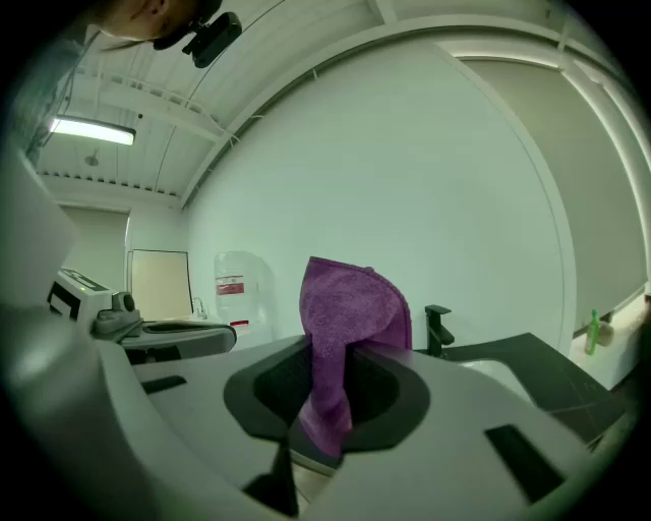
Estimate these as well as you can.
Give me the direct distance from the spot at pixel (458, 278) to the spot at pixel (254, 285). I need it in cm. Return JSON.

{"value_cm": 108.2}

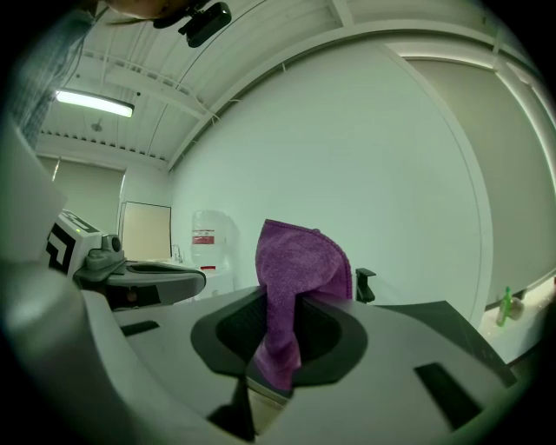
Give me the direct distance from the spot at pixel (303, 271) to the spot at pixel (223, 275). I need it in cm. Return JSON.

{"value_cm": 98.0}

